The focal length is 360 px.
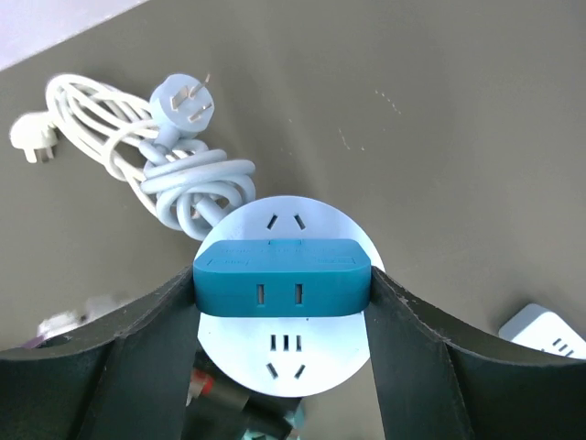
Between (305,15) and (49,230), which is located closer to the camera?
(305,15)

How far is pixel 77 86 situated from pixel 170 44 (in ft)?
0.289

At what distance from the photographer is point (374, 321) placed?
4.96 inches

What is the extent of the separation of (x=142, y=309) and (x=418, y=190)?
261 mm

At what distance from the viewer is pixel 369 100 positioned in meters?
0.302

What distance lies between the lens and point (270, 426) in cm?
23.3

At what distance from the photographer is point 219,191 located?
19.5cm

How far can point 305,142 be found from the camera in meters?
0.313

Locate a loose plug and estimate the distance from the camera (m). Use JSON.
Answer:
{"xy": [183, 99], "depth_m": 0.195}

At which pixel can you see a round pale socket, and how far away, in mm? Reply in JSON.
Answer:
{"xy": [285, 362], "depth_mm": 175}

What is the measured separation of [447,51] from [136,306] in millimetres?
304

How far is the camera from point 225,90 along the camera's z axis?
31.7 centimetres

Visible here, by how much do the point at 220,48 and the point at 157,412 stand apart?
0.302 metres

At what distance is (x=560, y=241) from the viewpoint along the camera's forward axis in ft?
0.960

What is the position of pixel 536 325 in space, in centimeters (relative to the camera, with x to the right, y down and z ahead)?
(18.9, 8.0, 27.5)

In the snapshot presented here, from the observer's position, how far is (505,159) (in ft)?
0.960

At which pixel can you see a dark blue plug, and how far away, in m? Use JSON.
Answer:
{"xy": [283, 278], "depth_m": 0.122}

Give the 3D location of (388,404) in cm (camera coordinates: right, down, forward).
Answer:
(2.9, 5.5, 10.7)

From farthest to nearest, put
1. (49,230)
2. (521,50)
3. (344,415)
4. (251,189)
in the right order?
1. (49,230)
2. (344,415)
3. (521,50)
4. (251,189)

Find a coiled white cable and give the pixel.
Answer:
(188, 180)
